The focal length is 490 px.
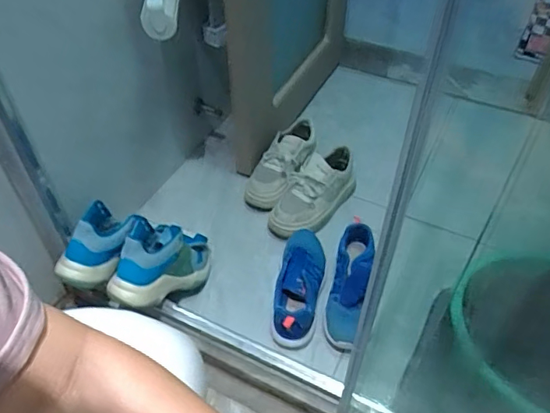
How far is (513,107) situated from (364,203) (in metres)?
0.68

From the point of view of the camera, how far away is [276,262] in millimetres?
1083

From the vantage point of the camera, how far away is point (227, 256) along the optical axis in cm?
112.0

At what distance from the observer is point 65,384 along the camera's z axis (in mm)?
316

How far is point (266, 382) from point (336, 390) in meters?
0.14

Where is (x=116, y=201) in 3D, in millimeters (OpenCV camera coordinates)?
(-387, -12, 1190)

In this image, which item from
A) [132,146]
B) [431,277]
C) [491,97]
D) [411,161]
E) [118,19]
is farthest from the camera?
[491,97]

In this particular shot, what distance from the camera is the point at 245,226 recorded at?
1.19 metres

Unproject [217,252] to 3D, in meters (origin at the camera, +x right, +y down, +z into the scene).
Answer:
(-0.132, 0.105, 1.128)

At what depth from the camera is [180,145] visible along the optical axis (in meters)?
1.34

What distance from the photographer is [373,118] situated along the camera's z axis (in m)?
1.51

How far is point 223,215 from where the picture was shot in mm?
1219

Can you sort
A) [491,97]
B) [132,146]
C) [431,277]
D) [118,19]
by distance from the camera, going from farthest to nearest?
[491,97] > [132,146] > [431,277] > [118,19]

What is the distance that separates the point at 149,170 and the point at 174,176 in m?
0.07

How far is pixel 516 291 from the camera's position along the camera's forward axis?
0.97 m

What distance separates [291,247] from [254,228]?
167 millimetres

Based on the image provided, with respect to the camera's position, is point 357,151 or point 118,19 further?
point 357,151

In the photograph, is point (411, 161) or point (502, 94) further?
point (502, 94)

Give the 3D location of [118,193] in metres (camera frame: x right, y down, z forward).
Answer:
(-0.383, -0.032, 1.197)

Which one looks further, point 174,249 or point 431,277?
point 431,277

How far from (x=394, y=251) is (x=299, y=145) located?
1.130 feet

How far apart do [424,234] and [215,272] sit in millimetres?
512

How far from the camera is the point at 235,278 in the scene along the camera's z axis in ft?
3.47
